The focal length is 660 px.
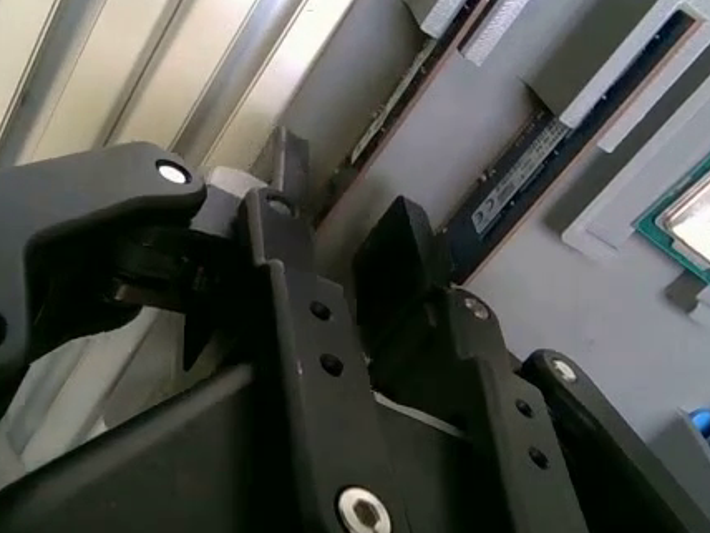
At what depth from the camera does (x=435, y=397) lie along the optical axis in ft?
0.37

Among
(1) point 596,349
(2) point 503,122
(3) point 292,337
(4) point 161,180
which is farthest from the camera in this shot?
(1) point 596,349

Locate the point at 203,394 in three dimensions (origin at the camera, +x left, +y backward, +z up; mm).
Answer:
(18, -77, -15)

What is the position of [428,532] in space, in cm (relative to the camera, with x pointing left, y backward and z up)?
(-0.8, -7.4, -2.9)

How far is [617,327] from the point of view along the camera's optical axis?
0.662ft

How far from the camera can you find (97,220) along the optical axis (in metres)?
0.09

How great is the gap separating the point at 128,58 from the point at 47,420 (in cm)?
13.4

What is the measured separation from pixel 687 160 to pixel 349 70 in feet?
0.28

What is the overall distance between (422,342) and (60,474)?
0.08m

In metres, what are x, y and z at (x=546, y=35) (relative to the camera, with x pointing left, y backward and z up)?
(-0.045, -0.152, 0.054)

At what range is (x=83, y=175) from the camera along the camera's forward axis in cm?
9.2

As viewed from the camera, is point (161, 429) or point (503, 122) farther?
point (503, 122)

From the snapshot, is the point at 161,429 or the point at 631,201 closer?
the point at 161,429

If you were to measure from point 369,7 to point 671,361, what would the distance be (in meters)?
0.14

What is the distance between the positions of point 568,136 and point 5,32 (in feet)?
0.44

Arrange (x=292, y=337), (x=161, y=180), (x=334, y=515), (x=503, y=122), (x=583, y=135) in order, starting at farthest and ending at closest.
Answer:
1. (x=503, y=122)
2. (x=583, y=135)
3. (x=161, y=180)
4. (x=292, y=337)
5. (x=334, y=515)

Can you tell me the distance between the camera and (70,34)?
15.1 centimetres

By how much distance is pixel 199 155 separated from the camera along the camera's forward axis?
0.17 metres

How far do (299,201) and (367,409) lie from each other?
0.06 meters

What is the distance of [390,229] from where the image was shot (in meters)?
0.15

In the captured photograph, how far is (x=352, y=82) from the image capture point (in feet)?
0.52

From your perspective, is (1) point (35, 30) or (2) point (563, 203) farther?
(2) point (563, 203)

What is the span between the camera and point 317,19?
151mm
